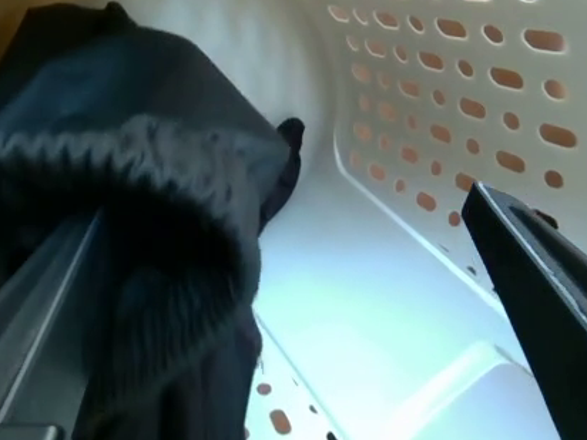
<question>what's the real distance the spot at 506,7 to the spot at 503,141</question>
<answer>Straight line: 11 cm.</answer>
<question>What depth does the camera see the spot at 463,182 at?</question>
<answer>It's 44 cm away.</answer>
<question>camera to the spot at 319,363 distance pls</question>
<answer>That's 39 cm.</answer>
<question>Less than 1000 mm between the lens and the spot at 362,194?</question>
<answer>Yes</answer>
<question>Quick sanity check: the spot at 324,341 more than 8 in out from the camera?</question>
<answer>Yes</answer>
